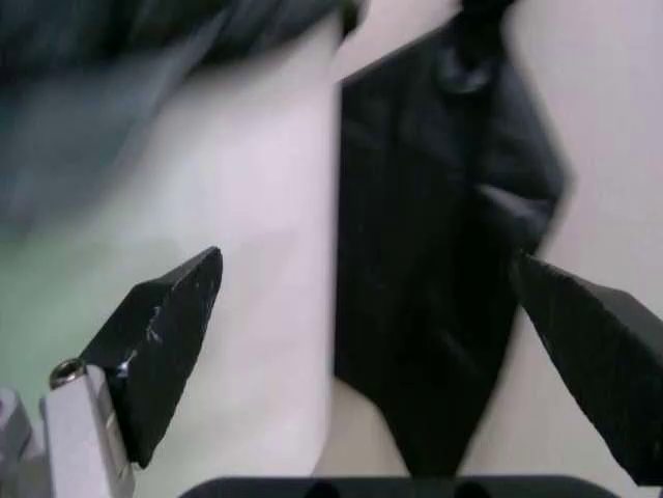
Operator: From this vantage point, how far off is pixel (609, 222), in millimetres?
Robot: The camera is 308 millimetres from pixel (609, 222).
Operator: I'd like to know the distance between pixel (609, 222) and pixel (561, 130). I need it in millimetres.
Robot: Somewhere around 79 millimetres.
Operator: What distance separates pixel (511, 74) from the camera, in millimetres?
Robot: Approximately 333 millimetres.
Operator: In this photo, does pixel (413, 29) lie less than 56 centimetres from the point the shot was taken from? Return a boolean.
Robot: True
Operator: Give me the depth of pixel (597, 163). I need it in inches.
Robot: The depth is 12.4 inches.
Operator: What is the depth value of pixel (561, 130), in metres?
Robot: That's 0.331 metres.
